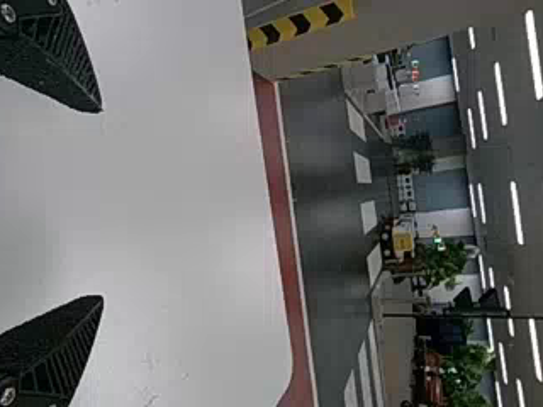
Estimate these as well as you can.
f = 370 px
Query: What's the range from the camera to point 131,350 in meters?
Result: 0.284 metres
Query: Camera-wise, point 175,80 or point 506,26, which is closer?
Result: Point 175,80
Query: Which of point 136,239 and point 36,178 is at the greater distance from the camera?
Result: Point 136,239
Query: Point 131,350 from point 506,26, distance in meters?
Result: 8.451 metres
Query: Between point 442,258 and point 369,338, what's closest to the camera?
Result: Point 369,338
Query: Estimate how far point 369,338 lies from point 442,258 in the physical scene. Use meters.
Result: 3.879 metres
